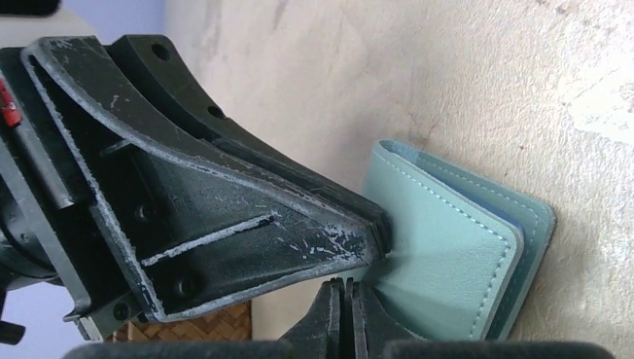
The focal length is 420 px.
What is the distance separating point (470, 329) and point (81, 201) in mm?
126

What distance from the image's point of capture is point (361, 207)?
0.446 feet

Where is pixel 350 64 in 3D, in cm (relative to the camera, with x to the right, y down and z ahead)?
(1.7, -5.5, 20.6)

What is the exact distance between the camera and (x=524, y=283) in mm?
103

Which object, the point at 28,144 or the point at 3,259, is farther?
the point at 3,259

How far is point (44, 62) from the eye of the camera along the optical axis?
136 millimetres

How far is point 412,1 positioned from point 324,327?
13.1 cm

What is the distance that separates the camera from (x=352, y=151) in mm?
199

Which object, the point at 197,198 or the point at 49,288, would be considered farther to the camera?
the point at 49,288

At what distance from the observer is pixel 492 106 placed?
129 mm

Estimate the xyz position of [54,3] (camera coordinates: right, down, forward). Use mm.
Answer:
(-101, -68, 175)

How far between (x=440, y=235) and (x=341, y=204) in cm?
3.3

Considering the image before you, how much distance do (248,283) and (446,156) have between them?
0.082 m

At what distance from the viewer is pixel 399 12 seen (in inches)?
6.90

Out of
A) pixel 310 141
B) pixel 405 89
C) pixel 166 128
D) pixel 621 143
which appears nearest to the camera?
pixel 621 143

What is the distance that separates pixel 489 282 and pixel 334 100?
0.138 m

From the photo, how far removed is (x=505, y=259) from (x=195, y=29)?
51.5cm

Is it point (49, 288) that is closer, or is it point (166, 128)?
point (166, 128)

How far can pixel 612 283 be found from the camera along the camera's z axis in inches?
3.66

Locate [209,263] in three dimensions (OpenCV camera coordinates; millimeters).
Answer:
(-38, 30, 154)

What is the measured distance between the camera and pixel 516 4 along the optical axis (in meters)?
0.124

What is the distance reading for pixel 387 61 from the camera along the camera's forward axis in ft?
0.591

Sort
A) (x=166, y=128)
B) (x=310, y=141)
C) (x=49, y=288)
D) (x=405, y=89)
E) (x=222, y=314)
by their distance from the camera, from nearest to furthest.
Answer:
(x=166, y=128) → (x=405, y=89) → (x=310, y=141) → (x=222, y=314) → (x=49, y=288)
